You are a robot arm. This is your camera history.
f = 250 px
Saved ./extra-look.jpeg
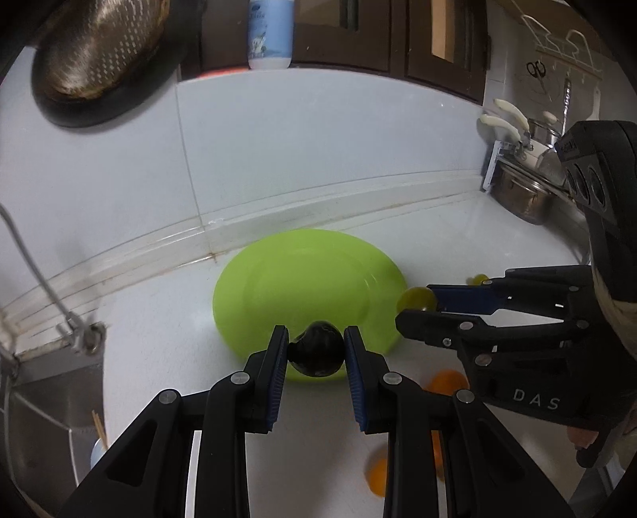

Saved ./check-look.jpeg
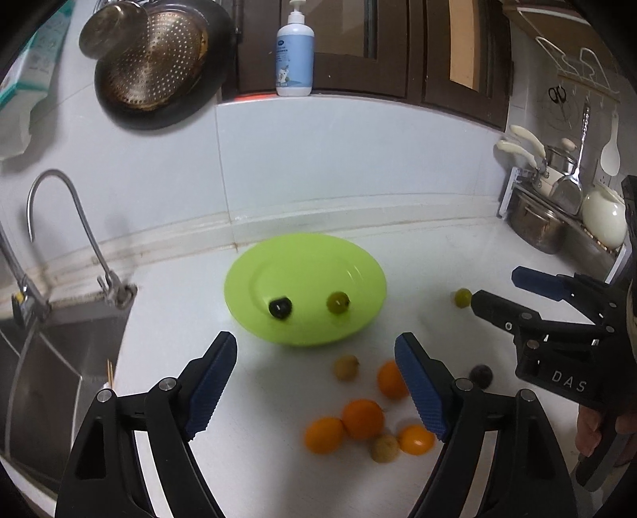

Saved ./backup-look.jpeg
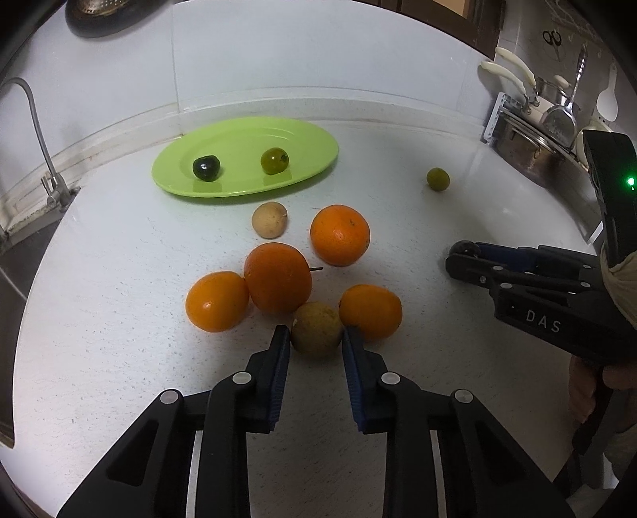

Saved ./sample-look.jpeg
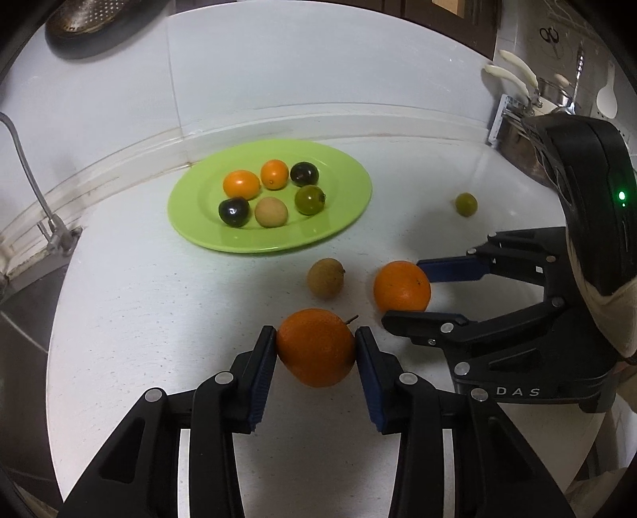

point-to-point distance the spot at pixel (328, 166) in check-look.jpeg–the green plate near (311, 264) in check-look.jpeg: 17.1 cm
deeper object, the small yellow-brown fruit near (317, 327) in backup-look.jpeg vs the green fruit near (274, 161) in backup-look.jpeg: The green fruit
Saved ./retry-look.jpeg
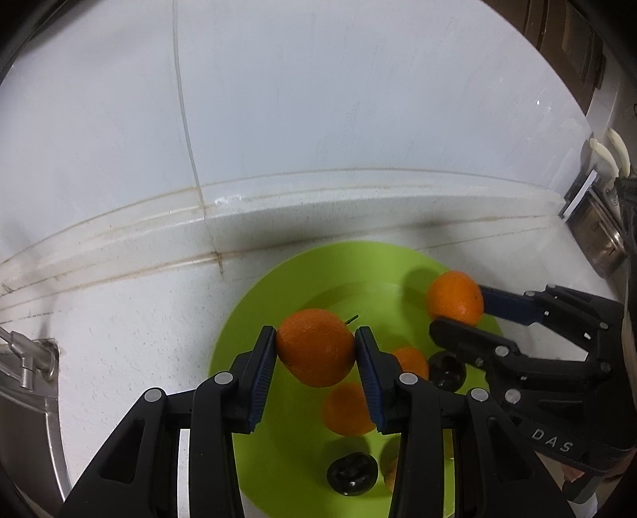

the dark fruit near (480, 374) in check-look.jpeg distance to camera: 20.4 cm
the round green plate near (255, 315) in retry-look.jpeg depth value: 15.1 cm
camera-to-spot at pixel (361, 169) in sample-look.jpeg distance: 25.9 cm
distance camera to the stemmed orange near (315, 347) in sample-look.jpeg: 9.8 cm
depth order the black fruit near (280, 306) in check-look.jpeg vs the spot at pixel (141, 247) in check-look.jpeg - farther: The spot at pixel (141, 247) in check-look.jpeg
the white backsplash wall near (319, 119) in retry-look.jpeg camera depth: 14.1 cm
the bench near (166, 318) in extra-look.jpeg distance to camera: 25.4 cm
